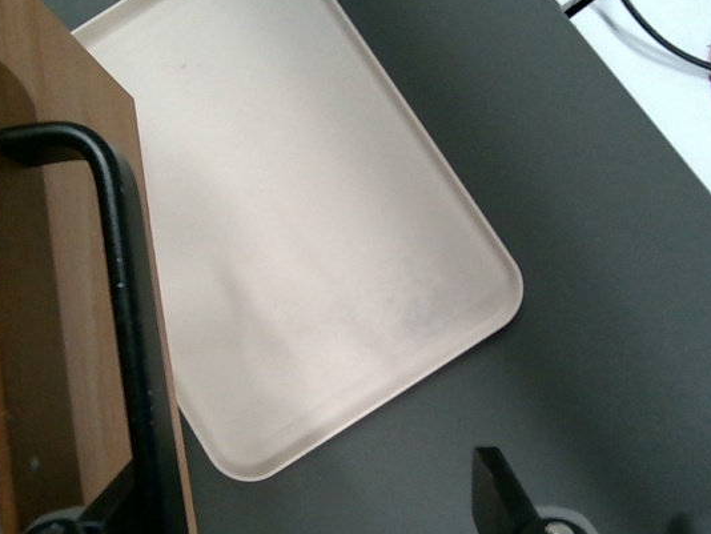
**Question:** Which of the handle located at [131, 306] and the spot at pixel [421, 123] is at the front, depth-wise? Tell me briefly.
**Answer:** The handle located at [131, 306], I think.

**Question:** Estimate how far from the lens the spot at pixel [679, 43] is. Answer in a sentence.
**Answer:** It's 421 millimetres away.

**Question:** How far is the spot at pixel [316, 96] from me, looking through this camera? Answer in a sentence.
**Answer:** That's 412 millimetres.

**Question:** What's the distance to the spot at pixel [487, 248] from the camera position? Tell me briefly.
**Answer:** Roughly 396 millimetres from the viewpoint.

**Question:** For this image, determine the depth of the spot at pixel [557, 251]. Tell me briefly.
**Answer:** 396 millimetres from the camera.

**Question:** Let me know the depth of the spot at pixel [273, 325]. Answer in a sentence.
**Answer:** Its depth is about 393 millimetres.

